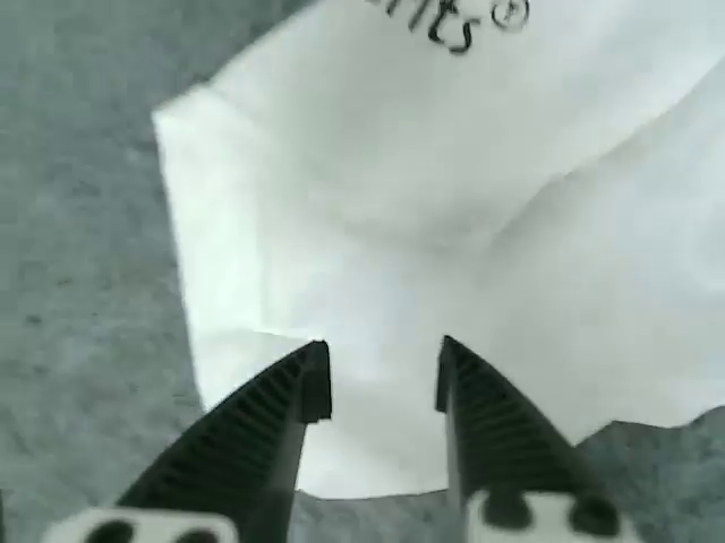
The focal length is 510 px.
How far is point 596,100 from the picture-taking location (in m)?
0.169

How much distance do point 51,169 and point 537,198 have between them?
0.173m

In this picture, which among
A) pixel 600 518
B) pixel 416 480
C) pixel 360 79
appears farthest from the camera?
pixel 416 480

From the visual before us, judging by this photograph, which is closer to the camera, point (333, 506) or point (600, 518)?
point (600, 518)

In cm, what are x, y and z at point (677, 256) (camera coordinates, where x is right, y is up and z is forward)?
(10.8, 0.6, 17.5)

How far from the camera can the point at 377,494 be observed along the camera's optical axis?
7.74 inches

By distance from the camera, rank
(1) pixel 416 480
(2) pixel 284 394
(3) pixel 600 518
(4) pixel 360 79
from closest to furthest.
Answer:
(3) pixel 600 518 < (2) pixel 284 394 < (4) pixel 360 79 < (1) pixel 416 480

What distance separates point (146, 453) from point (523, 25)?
0.206 meters

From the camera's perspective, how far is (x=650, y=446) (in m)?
0.186

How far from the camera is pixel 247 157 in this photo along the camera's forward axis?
18.0cm

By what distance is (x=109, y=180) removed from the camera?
0.184 m

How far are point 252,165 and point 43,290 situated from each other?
9.3 centimetres

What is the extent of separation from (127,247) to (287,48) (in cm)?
9.1

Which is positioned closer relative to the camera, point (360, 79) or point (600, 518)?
point (600, 518)

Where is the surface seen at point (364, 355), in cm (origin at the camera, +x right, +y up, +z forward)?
(0.1, -3.1, 18.8)

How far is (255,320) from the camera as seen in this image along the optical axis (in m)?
0.188

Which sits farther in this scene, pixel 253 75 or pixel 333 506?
pixel 333 506

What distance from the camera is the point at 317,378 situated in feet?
0.397

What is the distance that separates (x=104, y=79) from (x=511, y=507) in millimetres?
184

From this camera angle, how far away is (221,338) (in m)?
0.191

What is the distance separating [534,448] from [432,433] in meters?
0.105

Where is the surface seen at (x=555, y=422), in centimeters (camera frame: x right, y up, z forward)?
(7.1, -5.5, 18.8)

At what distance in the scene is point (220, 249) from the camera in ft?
0.608
